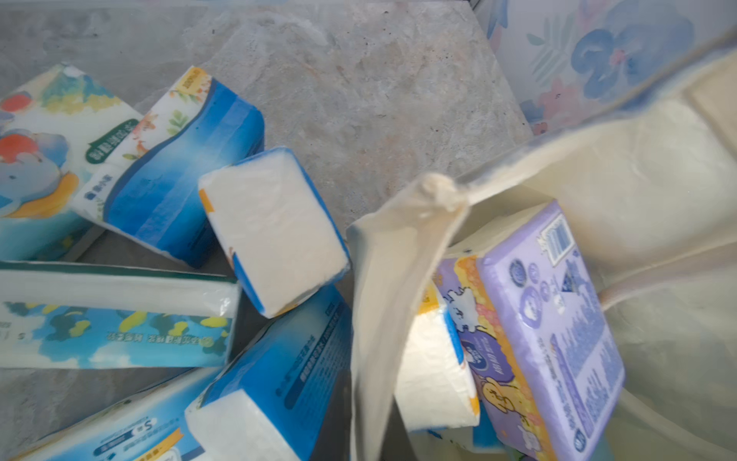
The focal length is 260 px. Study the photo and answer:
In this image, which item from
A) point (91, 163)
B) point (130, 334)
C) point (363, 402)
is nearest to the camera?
point (363, 402)

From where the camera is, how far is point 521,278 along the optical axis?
0.142 meters

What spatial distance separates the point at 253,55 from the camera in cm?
32.8

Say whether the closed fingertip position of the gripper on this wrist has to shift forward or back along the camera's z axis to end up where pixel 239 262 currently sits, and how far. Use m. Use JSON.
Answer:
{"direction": "forward", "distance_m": 0.060}

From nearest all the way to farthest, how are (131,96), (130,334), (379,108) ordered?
(130,334) → (131,96) → (379,108)

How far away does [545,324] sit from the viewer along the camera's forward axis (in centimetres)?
14.6

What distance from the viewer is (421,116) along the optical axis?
0.407m

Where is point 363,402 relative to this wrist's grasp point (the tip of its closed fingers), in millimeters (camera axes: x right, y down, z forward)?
(0, -4, -18)

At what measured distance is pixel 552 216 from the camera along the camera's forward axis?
0.155 metres

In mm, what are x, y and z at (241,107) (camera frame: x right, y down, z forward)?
(-102, -100, 216)

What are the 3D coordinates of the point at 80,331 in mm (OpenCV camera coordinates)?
(-167, 53, 151)

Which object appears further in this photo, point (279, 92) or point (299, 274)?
point (279, 92)

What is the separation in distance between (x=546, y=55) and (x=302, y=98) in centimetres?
51.5

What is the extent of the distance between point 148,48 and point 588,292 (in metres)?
0.459

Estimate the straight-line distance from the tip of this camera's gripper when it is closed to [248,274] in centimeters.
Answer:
9.6

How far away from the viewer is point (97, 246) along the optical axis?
231 millimetres

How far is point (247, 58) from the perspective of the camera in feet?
1.062

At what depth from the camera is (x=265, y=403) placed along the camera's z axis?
5.53 inches

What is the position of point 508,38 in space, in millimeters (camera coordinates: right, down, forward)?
(313, -395, 553)

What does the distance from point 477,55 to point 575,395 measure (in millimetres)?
544

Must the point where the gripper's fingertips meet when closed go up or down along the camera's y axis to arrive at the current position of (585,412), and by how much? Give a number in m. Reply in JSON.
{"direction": "down", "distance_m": 0.050}

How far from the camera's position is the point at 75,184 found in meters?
0.191

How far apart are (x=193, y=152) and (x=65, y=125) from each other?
0.327 feet

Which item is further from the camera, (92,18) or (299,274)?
(92,18)

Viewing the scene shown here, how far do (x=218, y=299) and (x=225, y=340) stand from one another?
0.027 metres

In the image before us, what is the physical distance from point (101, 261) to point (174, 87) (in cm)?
15.9

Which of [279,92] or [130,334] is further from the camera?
[279,92]
